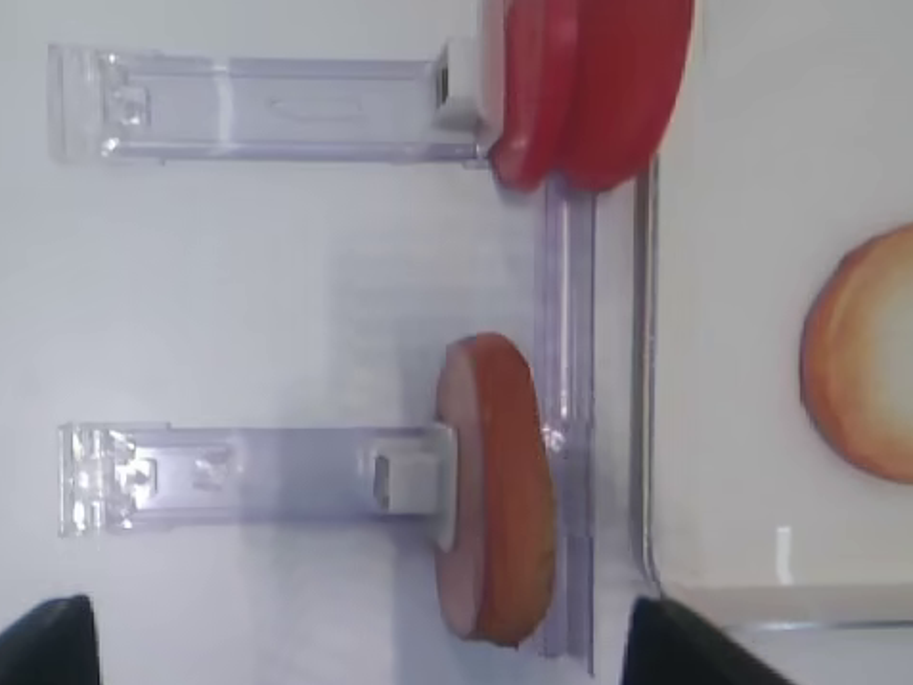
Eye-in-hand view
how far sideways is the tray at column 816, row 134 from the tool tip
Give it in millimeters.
167 millimetres to the right

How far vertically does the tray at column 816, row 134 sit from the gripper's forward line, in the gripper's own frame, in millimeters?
40 millimetres up

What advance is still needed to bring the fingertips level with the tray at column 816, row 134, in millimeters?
250 millimetres

